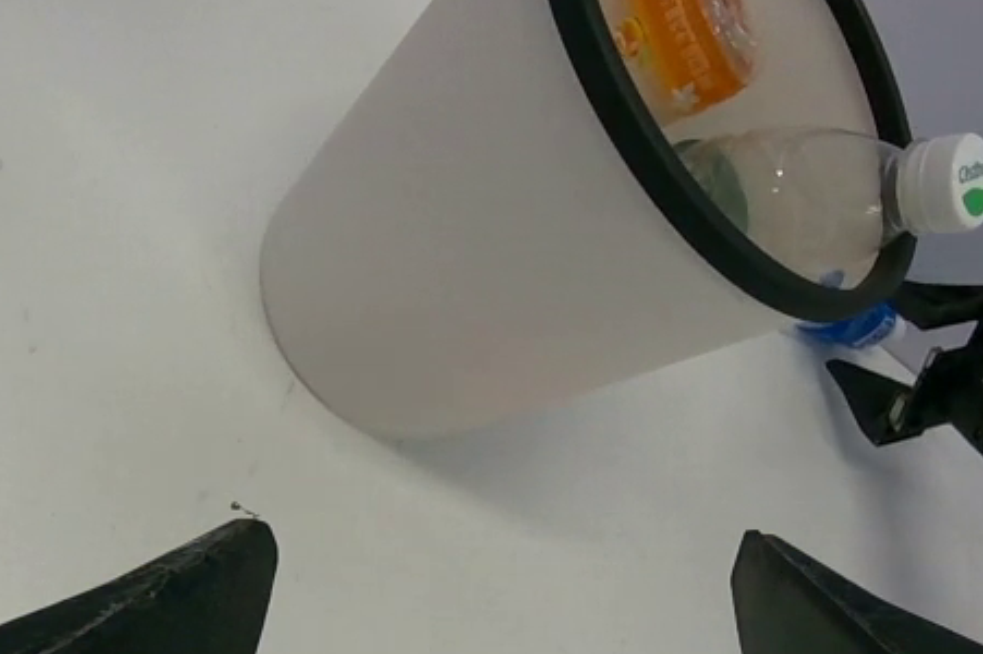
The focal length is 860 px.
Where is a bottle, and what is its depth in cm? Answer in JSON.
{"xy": [822, 197], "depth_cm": 30.5}
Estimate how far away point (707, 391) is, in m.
0.64
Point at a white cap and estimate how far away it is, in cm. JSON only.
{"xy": [942, 171], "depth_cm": 27.9}
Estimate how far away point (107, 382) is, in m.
0.37
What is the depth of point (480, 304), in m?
0.32
